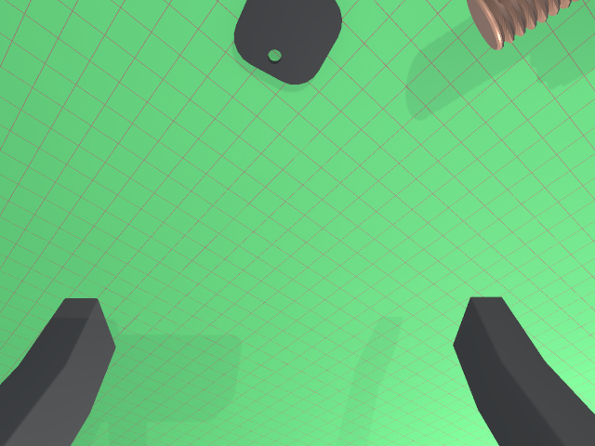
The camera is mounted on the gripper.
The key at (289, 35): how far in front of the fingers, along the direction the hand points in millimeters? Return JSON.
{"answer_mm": 39}
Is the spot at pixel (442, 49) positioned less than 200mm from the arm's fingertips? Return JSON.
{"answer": true}
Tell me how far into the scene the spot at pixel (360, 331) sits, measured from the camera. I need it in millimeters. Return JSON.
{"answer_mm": 202}
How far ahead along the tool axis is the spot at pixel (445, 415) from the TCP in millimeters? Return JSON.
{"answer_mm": 45}
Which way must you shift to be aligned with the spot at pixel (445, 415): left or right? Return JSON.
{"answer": "right"}
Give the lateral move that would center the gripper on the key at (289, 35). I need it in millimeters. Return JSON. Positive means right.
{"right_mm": 2}
